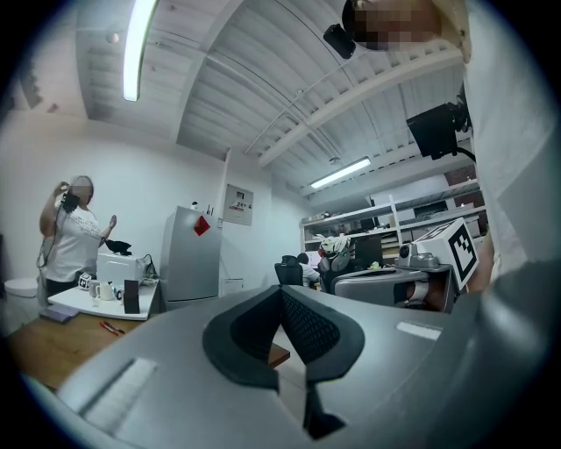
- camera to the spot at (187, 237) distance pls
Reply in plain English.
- In camera coordinates, the spot at (187, 237) has a depth of 1.06 m.
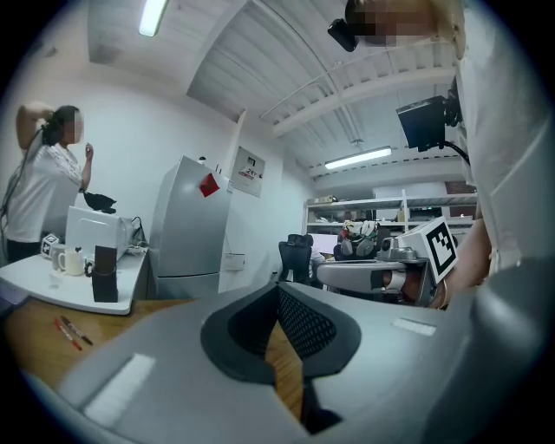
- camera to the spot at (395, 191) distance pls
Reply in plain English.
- In camera coordinates, the spot at (395, 191) has a depth of 2.64 m.
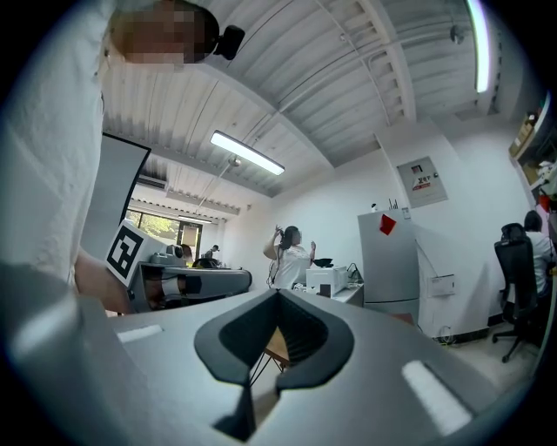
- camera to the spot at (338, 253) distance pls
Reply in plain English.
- In camera coordinates, the spot at (338, 253) has a depth of 1.92 m.
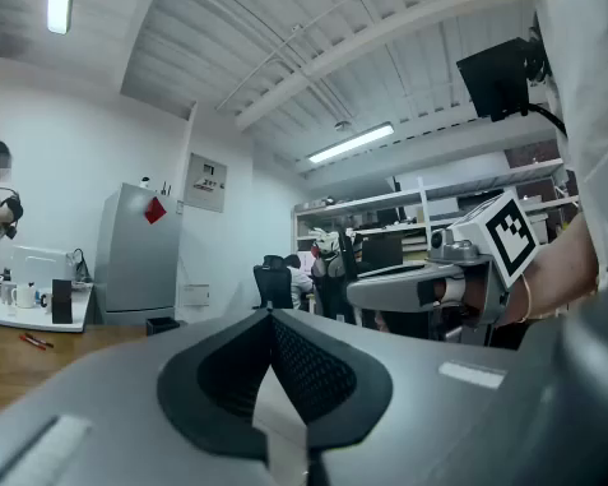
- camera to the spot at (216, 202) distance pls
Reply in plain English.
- In camera coordinates, the spot at (216, 202) has a depth of 1.92 m.
